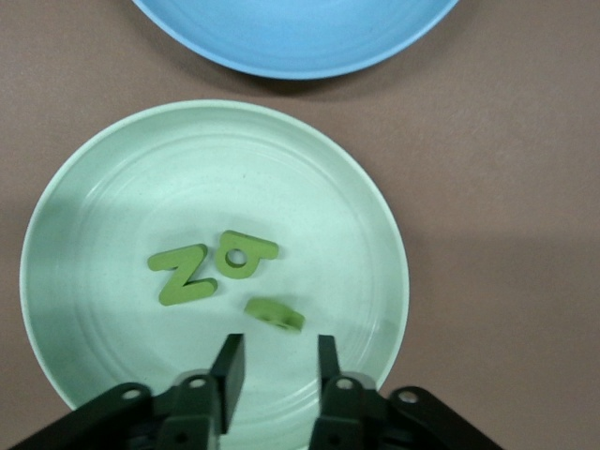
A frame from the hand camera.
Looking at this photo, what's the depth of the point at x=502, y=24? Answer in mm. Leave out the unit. 190
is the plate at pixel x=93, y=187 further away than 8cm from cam Yes.
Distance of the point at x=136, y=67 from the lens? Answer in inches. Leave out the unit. 7
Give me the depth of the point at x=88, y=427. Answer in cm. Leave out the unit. 9
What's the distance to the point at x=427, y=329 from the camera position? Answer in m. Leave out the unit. 0.21
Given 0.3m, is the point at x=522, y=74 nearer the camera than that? Yes.
